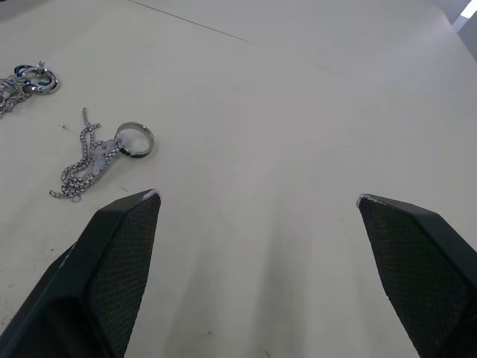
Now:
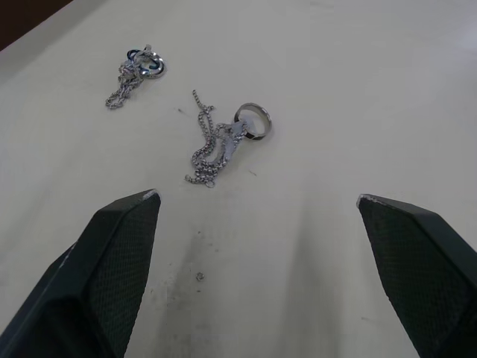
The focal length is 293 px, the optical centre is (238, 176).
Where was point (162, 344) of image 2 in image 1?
out of view
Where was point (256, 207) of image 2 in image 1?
hidden
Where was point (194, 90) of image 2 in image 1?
[84, 108]
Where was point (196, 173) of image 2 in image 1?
[62, 188]
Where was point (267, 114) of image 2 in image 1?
[150, 132]
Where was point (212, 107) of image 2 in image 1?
[98, 125]
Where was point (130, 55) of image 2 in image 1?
[18, 71]
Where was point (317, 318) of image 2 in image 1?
[157, 333]
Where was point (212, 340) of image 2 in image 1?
out of view
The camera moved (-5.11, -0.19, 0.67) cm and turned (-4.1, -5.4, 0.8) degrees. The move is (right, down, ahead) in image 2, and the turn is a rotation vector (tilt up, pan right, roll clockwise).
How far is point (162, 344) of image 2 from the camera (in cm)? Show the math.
In image 1: out of view, so can't triangulate
Estimated depth ≈ 10.1 cm
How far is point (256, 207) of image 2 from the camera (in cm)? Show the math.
In image 1: hidden, so can't triangulate
Estimated depth ≈ 13.6 cm
